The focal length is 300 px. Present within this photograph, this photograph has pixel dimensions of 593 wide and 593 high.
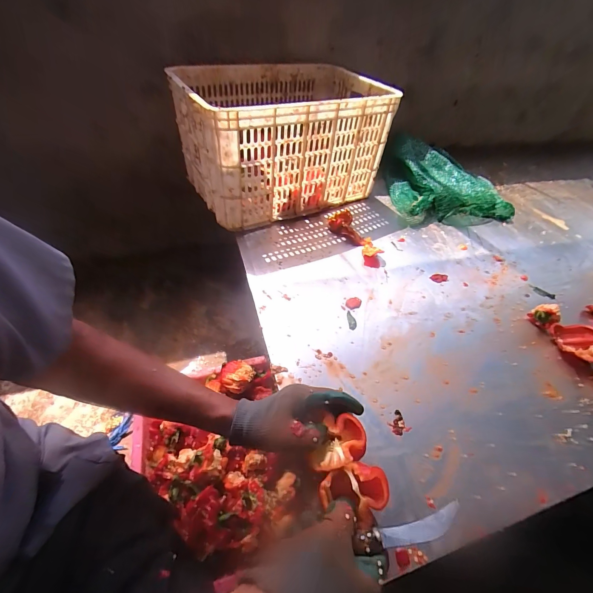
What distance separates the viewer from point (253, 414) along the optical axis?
0.402 metres

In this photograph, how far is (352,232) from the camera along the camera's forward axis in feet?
2.733

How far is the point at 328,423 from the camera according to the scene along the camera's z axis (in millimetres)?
406

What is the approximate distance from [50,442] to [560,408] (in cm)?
81.1

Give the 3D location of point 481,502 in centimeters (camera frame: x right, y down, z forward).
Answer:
(25.4, 28.4, 41.8)

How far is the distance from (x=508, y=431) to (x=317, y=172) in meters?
0.698

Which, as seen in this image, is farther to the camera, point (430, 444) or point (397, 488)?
point (430, 444)

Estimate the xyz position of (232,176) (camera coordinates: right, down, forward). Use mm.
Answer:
(-145, -273, 693)

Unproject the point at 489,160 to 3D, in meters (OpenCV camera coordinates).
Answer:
(0.782, -0.553, 1.232)

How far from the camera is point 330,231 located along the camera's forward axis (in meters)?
0.839

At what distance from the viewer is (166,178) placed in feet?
3.553

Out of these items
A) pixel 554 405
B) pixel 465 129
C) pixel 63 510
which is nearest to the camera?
pixel 63 510

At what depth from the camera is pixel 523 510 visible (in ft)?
1.365

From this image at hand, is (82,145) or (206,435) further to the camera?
(82,145)

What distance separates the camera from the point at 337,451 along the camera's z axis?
1.274ft

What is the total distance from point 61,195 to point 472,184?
141.0 centimetres

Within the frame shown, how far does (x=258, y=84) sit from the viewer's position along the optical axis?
941 millimetres

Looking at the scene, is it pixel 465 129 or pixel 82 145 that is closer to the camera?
pixel 82 145

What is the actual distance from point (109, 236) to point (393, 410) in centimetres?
121.7

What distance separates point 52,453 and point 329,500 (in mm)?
372

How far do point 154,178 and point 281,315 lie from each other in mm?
814

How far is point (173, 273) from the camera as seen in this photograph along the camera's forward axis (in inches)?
47.72

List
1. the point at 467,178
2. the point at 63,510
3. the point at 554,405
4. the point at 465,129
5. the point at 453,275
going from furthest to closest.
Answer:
the point at 465,129 > the point at 467,178 > the point at 453,275 > the point at 554,405 > the point at 63,510
